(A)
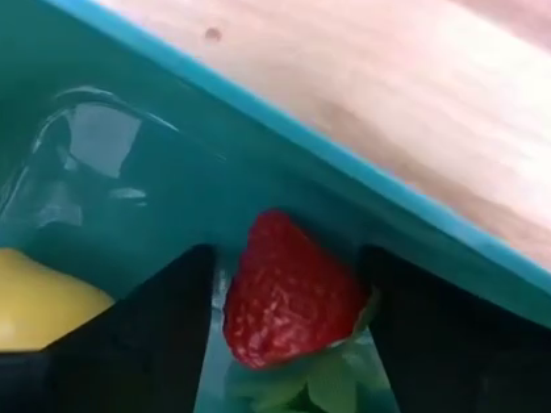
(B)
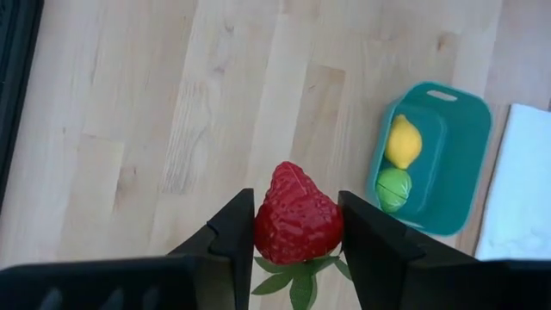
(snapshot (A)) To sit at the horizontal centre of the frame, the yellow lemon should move right.
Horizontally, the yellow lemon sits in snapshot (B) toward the right.
